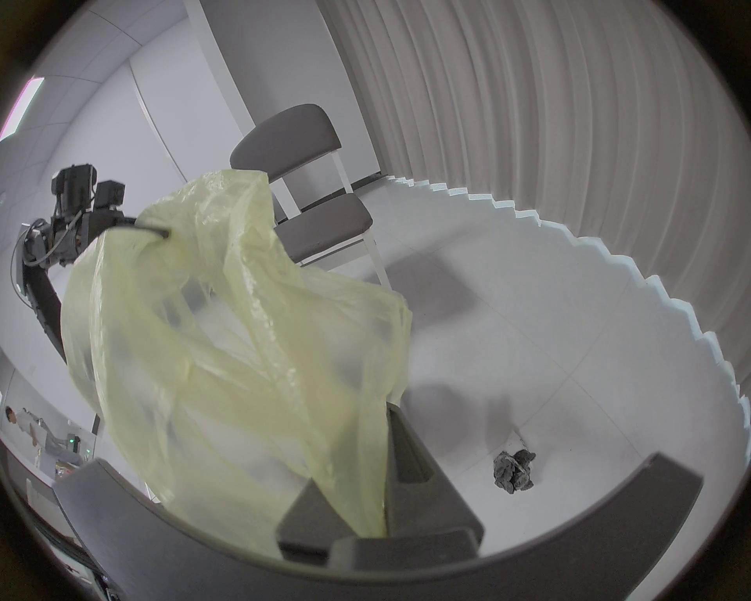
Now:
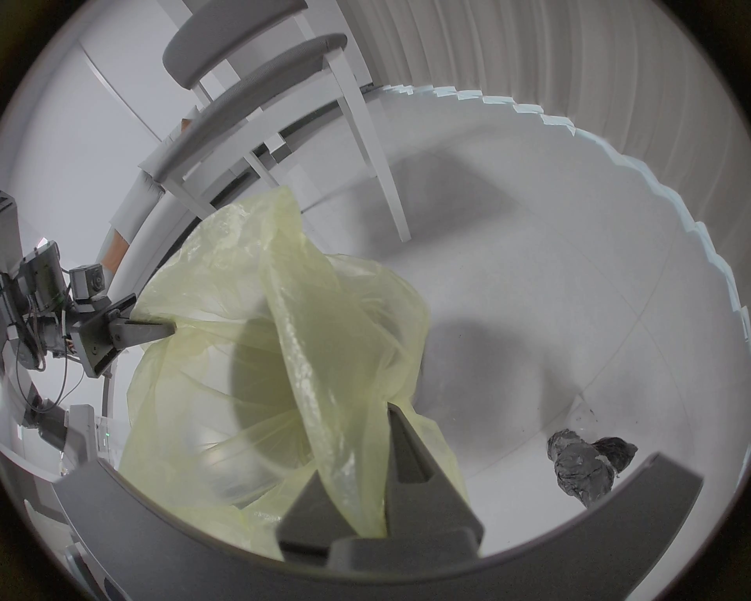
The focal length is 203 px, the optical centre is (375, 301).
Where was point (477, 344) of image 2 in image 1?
[443, 399]
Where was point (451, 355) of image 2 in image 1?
[426, 406]
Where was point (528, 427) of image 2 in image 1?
[477, 453]
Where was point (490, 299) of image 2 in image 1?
[453, 370]
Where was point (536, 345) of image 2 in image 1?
[482, 399]
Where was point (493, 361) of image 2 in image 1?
[453, 410]
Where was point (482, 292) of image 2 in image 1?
[448, 365]
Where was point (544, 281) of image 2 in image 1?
[491, 357]
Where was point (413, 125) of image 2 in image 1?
[411, 224]
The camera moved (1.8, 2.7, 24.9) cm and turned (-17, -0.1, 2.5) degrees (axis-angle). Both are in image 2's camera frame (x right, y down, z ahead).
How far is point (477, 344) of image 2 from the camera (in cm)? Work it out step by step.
Match in image 1: (443, 399)
Lens distortion: too large to triangulate
Estimated depth ≈ 35.1 cm
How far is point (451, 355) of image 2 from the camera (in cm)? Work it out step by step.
Match in image 1: (426, 406)
Lens distortion: too large to triangulate
Estimated depth ≈ 36.0 cm
